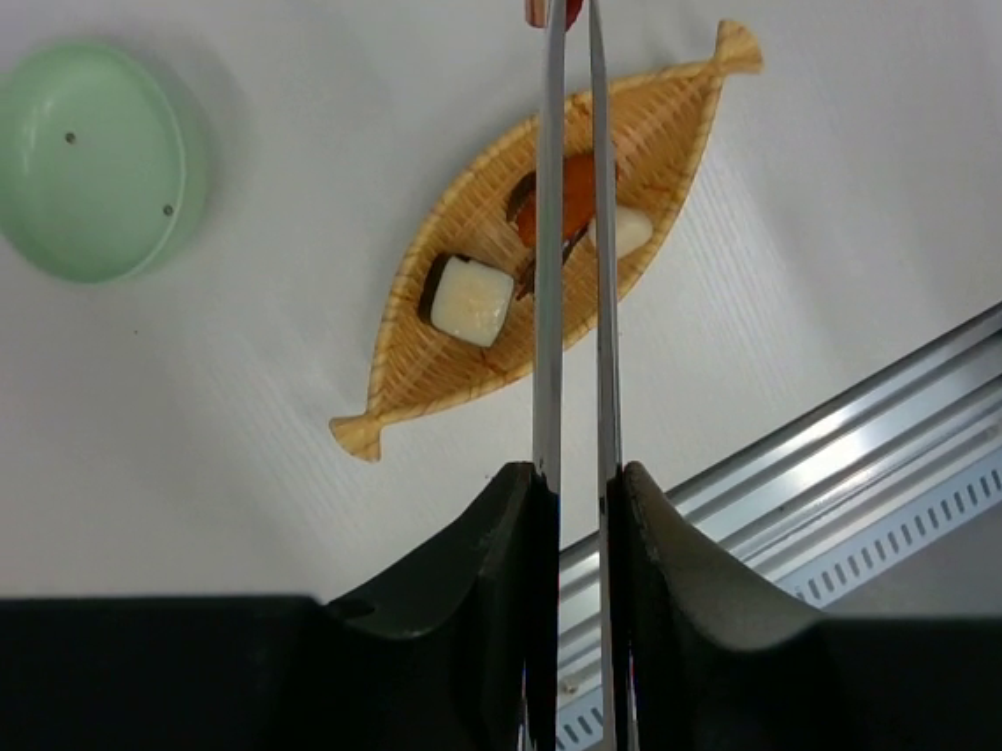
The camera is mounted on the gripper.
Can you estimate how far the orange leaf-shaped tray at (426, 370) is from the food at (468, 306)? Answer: approx. 4.6 centimeters
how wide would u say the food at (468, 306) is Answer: approx. 4.2 centimeters
